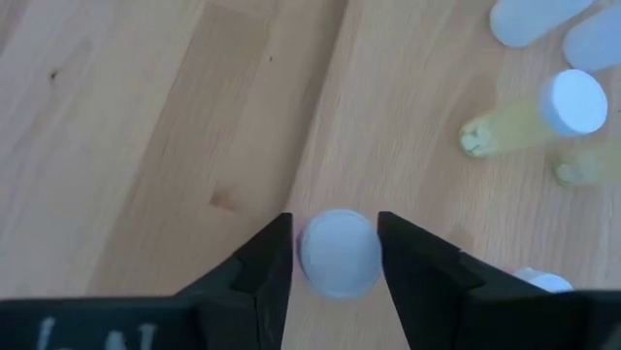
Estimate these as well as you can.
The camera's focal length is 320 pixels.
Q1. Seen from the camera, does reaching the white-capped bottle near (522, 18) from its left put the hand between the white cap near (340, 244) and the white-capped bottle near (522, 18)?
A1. yes

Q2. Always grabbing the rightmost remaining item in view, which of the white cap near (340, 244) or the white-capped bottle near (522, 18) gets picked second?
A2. the white cap

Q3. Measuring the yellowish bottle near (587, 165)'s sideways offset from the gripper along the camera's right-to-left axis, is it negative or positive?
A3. negative

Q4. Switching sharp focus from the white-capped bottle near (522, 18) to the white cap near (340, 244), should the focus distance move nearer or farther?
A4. nearer

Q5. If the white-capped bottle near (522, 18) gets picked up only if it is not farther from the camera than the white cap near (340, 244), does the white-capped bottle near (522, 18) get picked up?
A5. no

